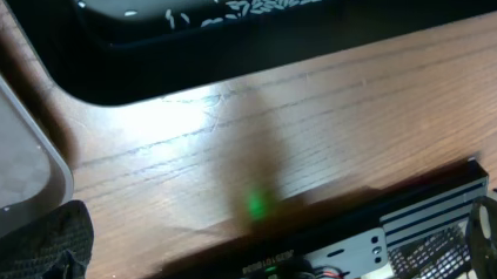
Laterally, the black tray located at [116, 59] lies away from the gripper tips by 8.1 centimetres to the left.
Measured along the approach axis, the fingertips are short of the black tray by 11.5 centimetres.
